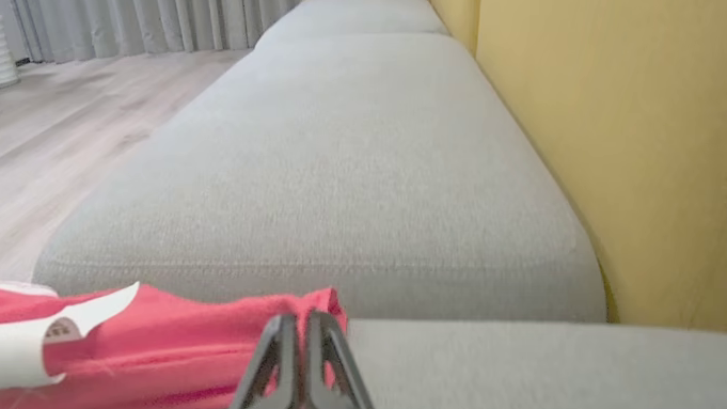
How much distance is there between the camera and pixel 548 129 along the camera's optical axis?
2.373 ft

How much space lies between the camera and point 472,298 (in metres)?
0.441

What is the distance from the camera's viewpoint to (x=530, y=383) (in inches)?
10.69

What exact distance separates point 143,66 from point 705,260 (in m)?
3.246

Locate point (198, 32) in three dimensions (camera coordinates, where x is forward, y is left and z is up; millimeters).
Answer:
(3475, 1071, 1101)

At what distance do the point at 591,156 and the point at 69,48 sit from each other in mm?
3805

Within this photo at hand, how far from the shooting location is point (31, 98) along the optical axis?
2.560 m

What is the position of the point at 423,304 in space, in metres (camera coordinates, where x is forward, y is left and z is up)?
(0.440, -0.049, -0.084)

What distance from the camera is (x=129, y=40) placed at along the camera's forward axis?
3493 millimetres

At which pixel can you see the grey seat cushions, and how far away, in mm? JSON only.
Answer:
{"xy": [336, 170], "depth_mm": 557}

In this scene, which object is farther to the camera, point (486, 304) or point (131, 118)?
point (131, 118)

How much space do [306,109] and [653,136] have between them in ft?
1.399

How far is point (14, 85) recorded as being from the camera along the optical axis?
2872mm

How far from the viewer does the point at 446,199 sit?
1.668 feet

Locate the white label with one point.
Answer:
[8,352]

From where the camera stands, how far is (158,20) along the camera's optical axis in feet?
11.290

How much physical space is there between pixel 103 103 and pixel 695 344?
8.441ft

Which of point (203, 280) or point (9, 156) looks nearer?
point (203, 280)

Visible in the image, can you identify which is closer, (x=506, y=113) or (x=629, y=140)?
(x=629, y=140)
